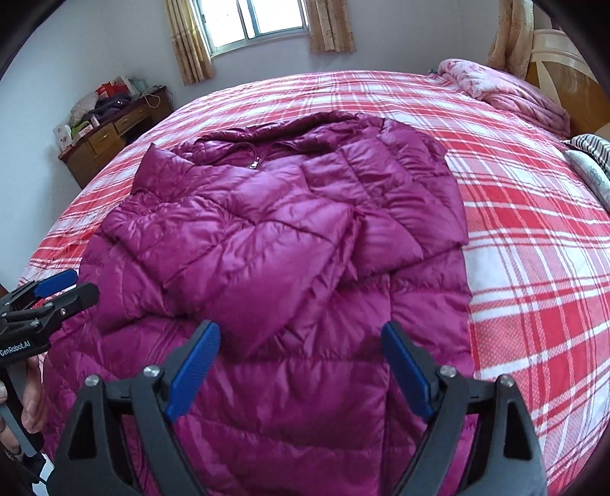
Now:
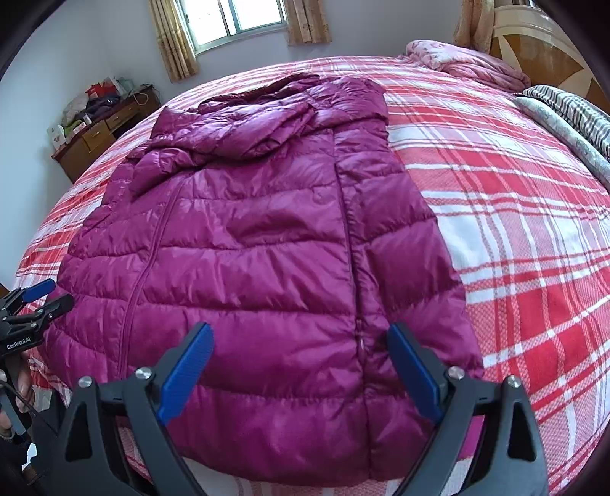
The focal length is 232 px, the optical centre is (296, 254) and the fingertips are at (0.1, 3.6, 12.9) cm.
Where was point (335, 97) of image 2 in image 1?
[391, 184]
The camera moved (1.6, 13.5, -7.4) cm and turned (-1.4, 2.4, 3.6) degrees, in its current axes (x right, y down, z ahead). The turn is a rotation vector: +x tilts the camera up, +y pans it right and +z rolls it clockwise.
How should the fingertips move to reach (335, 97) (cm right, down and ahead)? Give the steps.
Match in image 1: (391, 184)
Lens distortion: too large to triangulate
Depth by eye ≈ 24.4 cm
Right of the camera ≈ 5.1 cm
Down from the camera ≈ -20.0 cm
From the fingertips = (right, down, depth) - fingertips = (5.1, -20.0, 24.4) - (0.1, 3.6, 12.9) = (5.0, -23.6, 11.5) cm
Would closing now pinch that exact spot? no
